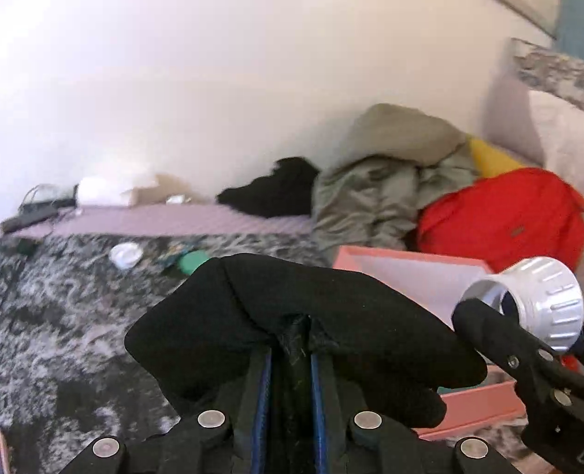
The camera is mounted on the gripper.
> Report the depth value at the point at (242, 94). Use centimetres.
79.1
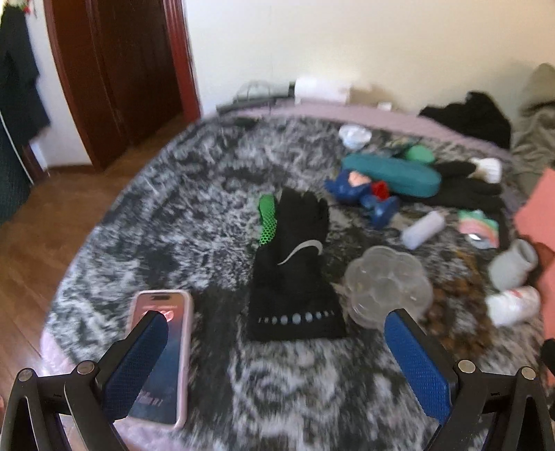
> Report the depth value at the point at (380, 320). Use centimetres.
22.1
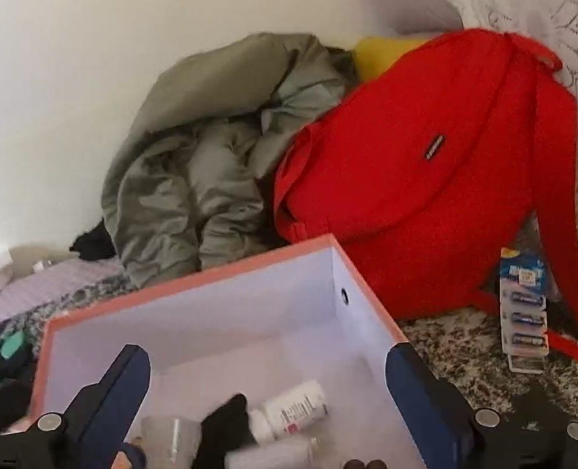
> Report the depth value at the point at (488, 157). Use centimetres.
38.1
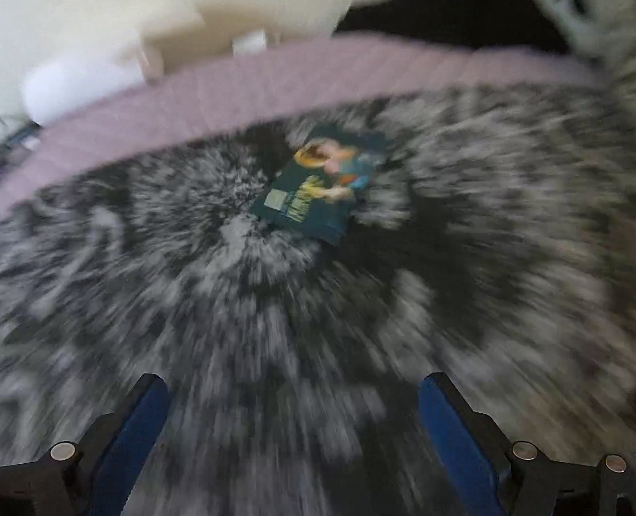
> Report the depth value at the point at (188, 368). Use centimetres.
14.3
